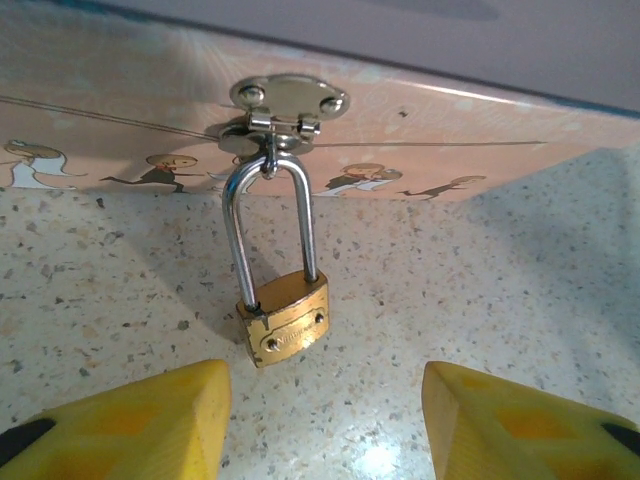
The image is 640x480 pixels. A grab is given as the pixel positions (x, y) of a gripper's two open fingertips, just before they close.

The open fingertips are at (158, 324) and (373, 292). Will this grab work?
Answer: Yes

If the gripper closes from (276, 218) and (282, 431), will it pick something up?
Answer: No

